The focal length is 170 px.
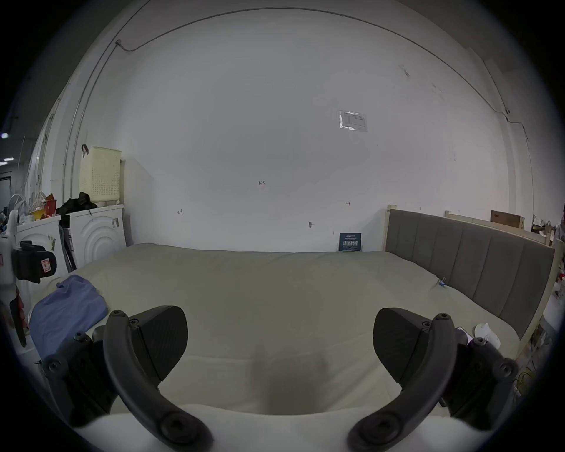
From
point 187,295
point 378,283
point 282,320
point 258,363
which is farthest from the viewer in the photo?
point 378,283

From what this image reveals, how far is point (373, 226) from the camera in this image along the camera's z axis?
116.2cm

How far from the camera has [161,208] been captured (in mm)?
1119

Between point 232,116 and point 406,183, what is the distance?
146.3 centimetres

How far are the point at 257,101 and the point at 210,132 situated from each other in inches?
16.50

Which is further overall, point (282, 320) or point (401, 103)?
point (401, 103)

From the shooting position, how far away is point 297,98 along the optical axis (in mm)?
998

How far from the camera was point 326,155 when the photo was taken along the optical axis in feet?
3.538

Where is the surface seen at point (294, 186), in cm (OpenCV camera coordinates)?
(7.7, -27.2, 111.1)

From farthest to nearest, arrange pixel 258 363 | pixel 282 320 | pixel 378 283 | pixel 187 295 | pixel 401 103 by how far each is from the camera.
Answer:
pixel 401 103 → pixel 378 283 → pixel 187 295 → pixel 282 320 → pixel 258 363

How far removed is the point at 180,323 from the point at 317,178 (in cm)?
114.2

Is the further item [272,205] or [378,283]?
[272,205]

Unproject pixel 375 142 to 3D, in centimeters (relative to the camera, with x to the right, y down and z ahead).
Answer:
(71.0, -64.4, 105.8)

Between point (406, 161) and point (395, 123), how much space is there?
337 millimetres

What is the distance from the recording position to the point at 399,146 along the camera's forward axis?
105.7cm

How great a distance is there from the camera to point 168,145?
1.036 metres

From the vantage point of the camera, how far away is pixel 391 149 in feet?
3.491

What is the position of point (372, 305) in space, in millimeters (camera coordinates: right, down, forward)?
(315, 275, 488)

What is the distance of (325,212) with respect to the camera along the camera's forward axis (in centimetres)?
114.2

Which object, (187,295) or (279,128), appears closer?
(187,295)

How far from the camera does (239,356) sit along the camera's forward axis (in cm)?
30.8

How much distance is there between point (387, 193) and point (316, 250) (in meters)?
0.717

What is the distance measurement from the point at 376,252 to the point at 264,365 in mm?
1060
